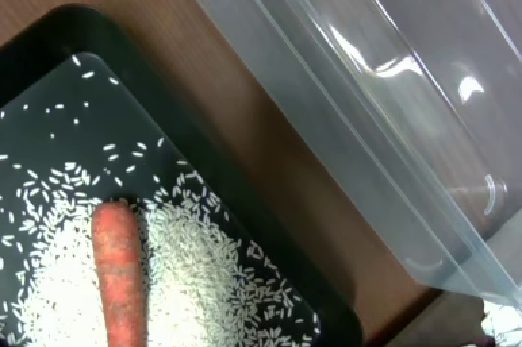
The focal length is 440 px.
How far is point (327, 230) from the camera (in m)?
0.314
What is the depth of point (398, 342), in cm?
32.3
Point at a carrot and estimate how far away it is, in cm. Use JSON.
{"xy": [114, 226], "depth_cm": 25.3}
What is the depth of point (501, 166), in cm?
33.6
